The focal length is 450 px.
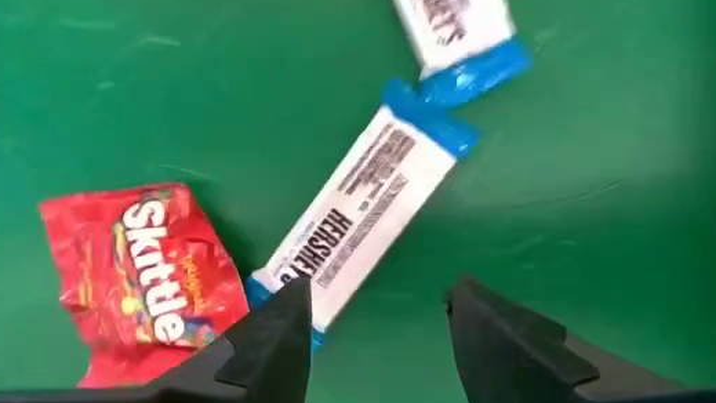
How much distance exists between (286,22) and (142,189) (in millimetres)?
75

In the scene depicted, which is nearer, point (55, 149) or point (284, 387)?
point (284, 387)

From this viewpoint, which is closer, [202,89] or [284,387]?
[284,387]

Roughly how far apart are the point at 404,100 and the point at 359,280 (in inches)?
2.32

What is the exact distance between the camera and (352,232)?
14.3 centimetres

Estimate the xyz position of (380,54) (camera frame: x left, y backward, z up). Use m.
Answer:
(-0.007, -0.148, 0.048)

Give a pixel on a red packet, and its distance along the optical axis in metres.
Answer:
(144,280), 0.144 metres

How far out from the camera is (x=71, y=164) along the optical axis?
159 mm

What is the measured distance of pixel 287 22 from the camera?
15.0 centimetres

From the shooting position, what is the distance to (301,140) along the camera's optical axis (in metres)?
0.151

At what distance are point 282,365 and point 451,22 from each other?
0.373 ft

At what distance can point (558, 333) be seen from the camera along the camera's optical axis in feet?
0.245

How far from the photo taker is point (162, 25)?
154mm

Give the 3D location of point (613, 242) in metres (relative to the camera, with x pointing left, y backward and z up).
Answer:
(-0.081, -0.143, -0.013)

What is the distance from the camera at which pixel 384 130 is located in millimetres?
142

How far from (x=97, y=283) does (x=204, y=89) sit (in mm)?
76

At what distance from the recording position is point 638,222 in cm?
14.2

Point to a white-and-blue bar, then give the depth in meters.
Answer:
[363,198], 0.143 meters
